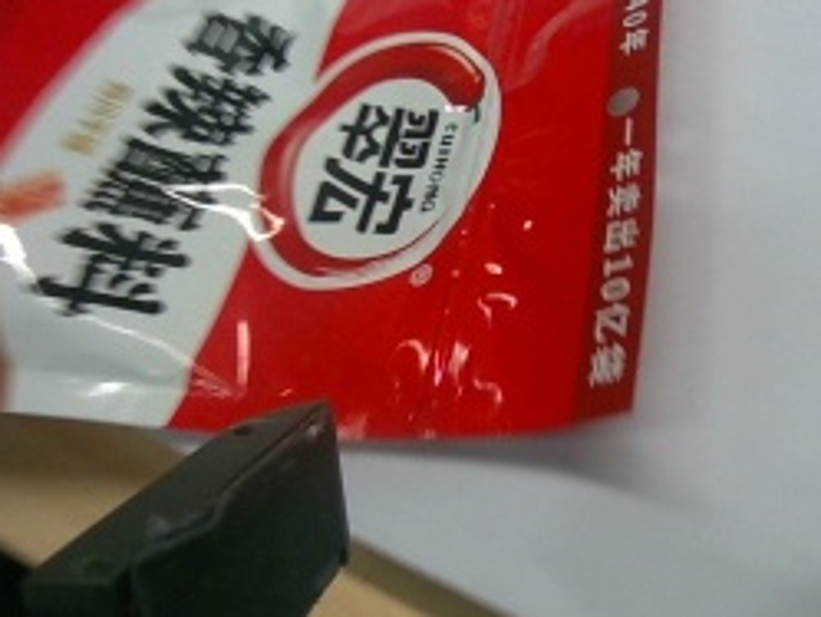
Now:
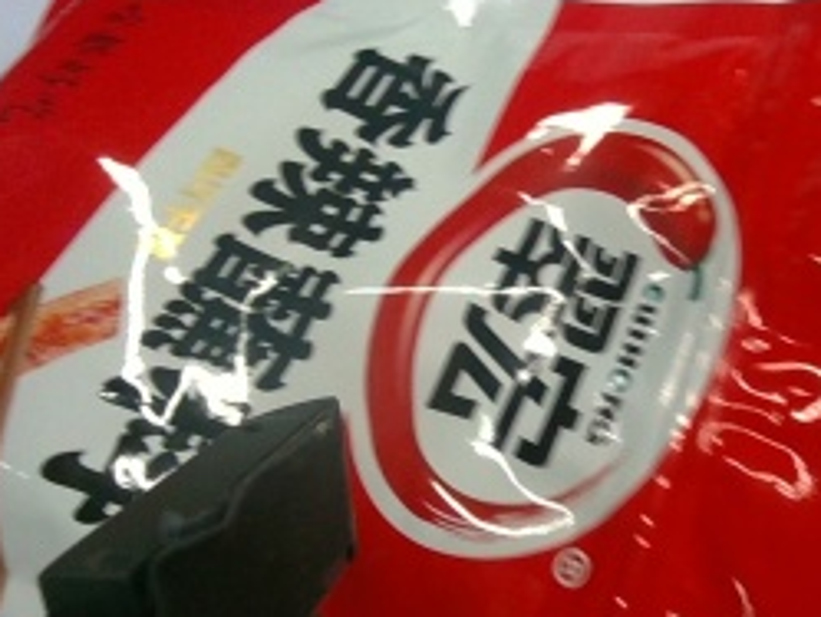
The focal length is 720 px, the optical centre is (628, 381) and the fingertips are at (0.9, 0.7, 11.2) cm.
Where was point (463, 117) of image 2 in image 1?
[297, 52]
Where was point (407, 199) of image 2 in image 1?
[266, 107]
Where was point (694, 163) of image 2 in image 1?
[465, 51]
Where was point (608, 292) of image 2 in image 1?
[421, 134]
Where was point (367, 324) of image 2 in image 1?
[254, 182]
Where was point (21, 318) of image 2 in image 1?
out of view
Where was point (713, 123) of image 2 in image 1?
[475, 27]
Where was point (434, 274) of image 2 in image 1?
[296, 146]
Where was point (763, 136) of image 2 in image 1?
[506, 27]
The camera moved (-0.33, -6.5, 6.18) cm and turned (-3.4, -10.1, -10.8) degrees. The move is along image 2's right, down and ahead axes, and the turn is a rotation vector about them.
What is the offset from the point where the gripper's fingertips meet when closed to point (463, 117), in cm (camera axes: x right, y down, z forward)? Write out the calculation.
Same point in image 1: (297, 52)
Lens distortion: small
Without the rotation = (297, 52) rotated by (3.4, 10.1, 10.8) degrees = (500, -25)
Parallax in y = -25 - 117 = -142 px
Pixels from centre = -25 - 381 = -406 px
Depth = (focal length * move down - pixels from centre * move ahead) / parallax = (720 * (-6.5) - (-406) * 6.18) / (-142) = (-4680 - (-2509.08)) / (-142) = -2170.92 / (-142) = 15.3 cm
Right of the camera = (x - centre x) * depth / focal length = (463 - 628) * 15.3 / 720 = -3.5 cm
Down from the camera = (y - centre y) * depth / focal length = (117 - 381) * 15.3 / 720 = -5.6 cm
From the fingertips = (right, down, depth) - fingertips = (-3.5, -5.6, 15.3) - (0.9, 0.7, 11.2) = (-4.4, -6.3, 4.1) cm
Would closing now pinch that exact spot? no
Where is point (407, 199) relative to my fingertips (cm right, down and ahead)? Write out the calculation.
Same point in image 1: (266, 107)
Lens distortion: small
Without the rotation = (266, 107) rotated by (3.4, 10.1, 10.8) degrees = (463, 26)
Parallax in y = 26 - 199 = -173 px
Pixels from centre = 26 - 381 = -355 px
Depth = (focal length * move down - pixels from centre * move ahead) / parallax = (720 * (-6.5) - (-355) * 6.18) / (-173) = (-4680 - (-2193.9)) / (-173) = -2486.1 / (-173) = 14.4 cm
Right of the camera = (x - centre x) * depth / focal length = (407 - 628) * 14.4 / 720 = -4.4 cm
Down from the camera = (y - centre y) * depth / focal length = (199 - 381) * 14.4 / 720 = -3.6 cm
From the fingertips = (right, down, depth) - fingertips = (-4.4, -3.6, 14.4) - (0.9, 0.7, 11.2) = (-5.3, -4.3, 3.2) cm
Would closing now pinch that exact spot? no
